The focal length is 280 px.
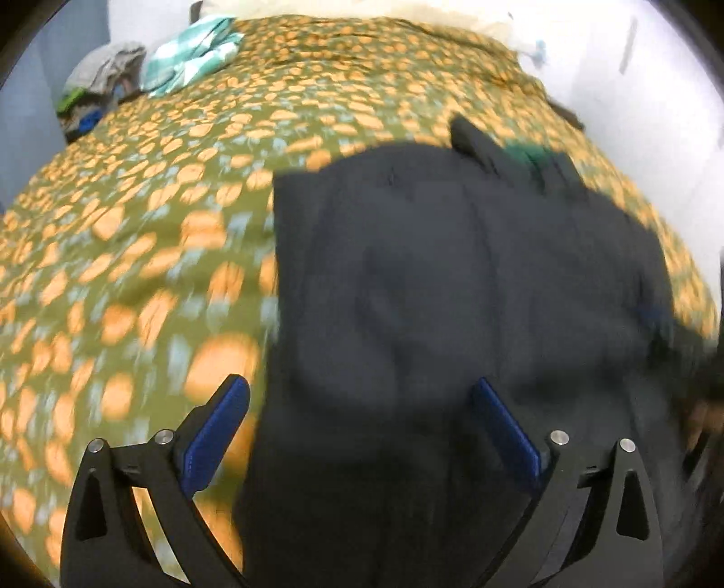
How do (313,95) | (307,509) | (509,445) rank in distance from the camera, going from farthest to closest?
1. (313,95)
2. (307,509)
3. (509,445)

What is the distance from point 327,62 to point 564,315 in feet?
3.145

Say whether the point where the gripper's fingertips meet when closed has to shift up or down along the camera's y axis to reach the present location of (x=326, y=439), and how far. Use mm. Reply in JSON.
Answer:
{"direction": "down", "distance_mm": 26}

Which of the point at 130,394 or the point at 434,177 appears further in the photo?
the point at 434,177

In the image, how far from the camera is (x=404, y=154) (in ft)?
0.784

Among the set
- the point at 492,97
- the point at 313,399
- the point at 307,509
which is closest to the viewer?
the point at 307,509

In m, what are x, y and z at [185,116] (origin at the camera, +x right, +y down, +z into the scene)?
(-0.363, -0.387, 0.404)

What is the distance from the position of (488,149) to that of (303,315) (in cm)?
27.3

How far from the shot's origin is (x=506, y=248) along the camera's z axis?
6.29 inches

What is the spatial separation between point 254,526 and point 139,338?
0.487ft

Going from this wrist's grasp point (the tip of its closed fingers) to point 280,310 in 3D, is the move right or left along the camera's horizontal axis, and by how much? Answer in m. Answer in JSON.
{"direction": "left", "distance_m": 0.043}

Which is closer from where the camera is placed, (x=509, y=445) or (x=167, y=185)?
(x=509, y=445)

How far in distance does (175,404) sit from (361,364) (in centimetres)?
11.1

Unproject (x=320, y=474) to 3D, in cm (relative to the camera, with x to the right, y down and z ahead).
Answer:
(-1.7, 7.4, 10.2)

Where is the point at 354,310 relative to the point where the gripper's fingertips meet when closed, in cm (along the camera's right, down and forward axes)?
(-0.2, -3.0, 1.4)

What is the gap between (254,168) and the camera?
10.19 inches

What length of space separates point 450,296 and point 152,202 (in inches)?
11.53

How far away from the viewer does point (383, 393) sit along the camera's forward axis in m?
0.125

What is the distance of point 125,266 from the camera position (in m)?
0.183

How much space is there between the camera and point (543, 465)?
5.5 cm

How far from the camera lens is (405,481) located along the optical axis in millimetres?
102

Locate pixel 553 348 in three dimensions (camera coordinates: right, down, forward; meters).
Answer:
(0.107, 0.026, 0.125)

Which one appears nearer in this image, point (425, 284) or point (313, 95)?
point (425, 284)

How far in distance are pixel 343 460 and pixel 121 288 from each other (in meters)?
0.219

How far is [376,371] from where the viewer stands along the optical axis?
13.1 centimetres

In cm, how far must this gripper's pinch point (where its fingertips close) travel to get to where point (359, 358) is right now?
0.8

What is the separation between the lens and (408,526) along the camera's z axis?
8.9 cm
